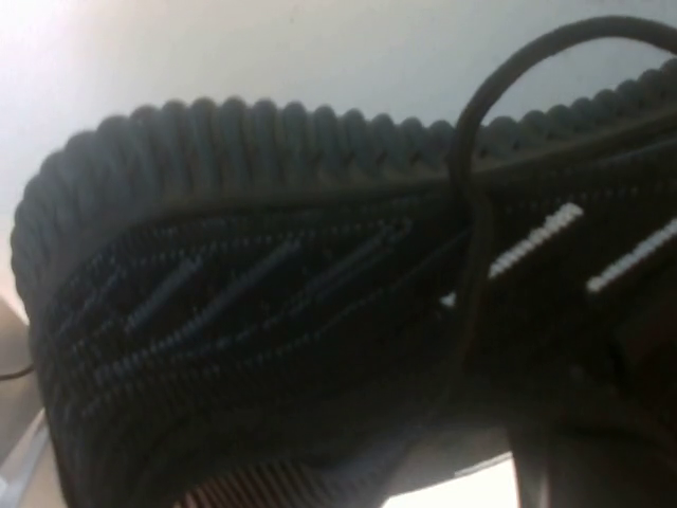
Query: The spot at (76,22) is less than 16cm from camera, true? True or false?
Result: false
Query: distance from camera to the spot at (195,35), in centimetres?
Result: The z-distance from the camera to the spot at (195,35) is 20.7cm.
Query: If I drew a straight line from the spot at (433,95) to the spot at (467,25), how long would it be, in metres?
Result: The segment joining the spot at (433,95) and the spot at (467,25) has a length of 0.022m.
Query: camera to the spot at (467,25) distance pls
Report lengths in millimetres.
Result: In camera coordinates, the spot at (467,25) has a depth of 194mm.
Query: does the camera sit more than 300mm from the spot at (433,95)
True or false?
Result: false
